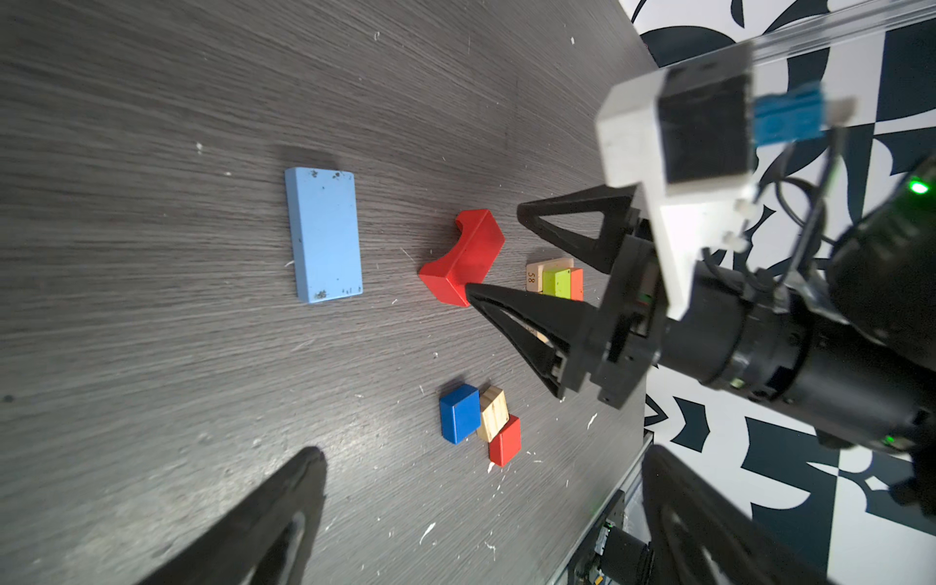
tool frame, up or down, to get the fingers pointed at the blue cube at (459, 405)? down
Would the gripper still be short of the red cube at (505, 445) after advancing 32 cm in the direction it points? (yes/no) No.
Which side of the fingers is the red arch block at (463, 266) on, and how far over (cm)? 0.8 to the left
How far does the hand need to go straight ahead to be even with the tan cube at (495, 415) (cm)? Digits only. 13.7
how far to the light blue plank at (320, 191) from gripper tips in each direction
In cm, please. 7.5 to the left, 5.2 up and 9.8 forward
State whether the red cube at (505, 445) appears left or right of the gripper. right
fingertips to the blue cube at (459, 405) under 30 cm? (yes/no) Yes.
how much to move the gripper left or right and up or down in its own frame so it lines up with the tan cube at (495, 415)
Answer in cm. 1.6 to the right and 13.2 down
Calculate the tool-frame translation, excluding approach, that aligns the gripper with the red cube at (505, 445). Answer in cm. 2.5 to the right and 16.5 down
